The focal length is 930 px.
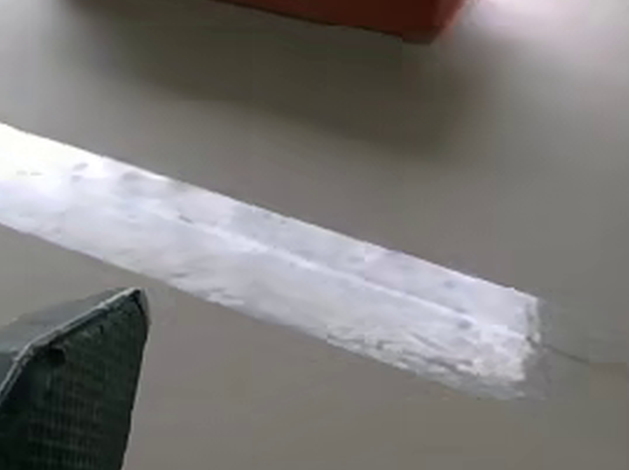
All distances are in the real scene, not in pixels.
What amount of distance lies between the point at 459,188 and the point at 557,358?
9.2 centimetres

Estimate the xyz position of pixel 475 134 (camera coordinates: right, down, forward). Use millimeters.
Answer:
(67, -41, 375)

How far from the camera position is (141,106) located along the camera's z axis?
375mm

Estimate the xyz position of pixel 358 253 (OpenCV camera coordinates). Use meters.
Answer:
(0.015, 0.006, 0.299)

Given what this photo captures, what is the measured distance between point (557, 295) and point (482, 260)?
28 millimetres

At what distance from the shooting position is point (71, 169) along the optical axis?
33.2 centimetres

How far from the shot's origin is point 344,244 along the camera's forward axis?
0.997ft

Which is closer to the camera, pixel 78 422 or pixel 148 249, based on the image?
pixel 78 422

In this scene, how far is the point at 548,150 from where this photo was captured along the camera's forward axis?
0.367 m

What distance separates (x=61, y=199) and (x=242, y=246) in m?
0.065

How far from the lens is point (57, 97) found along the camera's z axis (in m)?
0.379

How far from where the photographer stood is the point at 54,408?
79 millimetres

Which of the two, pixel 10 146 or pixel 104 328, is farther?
pixel 10 146

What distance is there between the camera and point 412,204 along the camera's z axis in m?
0.325

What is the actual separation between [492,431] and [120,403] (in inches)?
6.35

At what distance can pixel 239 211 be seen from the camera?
0.316 m

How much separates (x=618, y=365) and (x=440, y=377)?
0.174ft

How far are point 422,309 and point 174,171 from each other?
0.109m

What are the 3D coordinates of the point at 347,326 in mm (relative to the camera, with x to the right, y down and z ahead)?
(10, 27, 271)

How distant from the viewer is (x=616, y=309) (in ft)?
0.927
